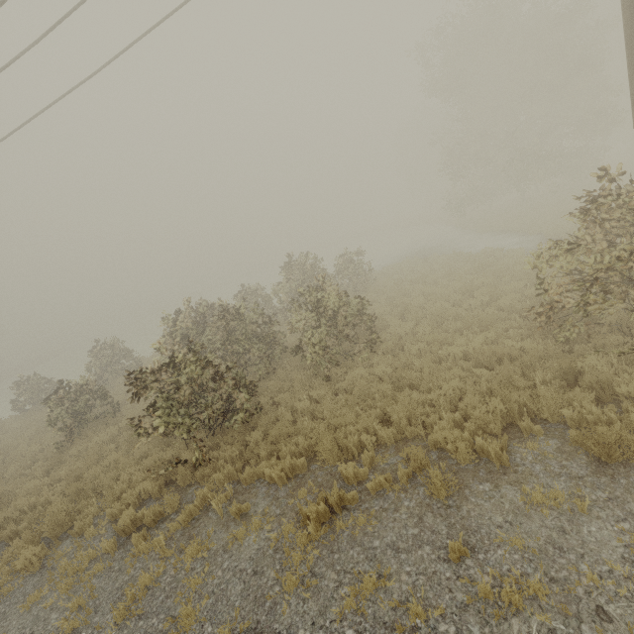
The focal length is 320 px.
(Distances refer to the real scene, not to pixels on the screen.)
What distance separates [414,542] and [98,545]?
6.66 m

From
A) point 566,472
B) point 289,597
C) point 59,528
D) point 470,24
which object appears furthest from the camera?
point 470,24

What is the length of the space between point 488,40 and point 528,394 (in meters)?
28.1

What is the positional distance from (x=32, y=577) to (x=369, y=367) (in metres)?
9.25

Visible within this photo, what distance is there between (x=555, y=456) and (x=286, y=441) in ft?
17.3

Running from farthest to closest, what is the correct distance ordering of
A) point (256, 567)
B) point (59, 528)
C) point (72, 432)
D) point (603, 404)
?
point (72, 432) → point (59, 528) → point (603, 404) → point (256, 567)

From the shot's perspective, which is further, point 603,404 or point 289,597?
point 603,404

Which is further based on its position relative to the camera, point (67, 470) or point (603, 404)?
point (67, 470)

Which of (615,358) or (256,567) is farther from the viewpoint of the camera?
(615,358)

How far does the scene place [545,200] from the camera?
2564cm

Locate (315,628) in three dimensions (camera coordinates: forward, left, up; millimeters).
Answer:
(3961, 19, -3893)

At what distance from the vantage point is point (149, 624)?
4762 mm

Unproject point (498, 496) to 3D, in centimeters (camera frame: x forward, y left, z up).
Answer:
(472, -271, -268)

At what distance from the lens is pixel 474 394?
23.1 ft

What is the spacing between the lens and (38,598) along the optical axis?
233 inches

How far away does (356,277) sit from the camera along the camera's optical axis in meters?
18.8

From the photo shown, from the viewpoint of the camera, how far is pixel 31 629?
539 centimetres

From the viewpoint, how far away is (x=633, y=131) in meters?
34.7

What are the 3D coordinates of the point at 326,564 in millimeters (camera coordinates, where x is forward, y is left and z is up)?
(4680, -139, -3649)

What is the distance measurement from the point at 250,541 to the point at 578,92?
32747 mm

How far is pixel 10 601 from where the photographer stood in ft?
20.2

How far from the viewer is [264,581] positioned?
4758 millimetres
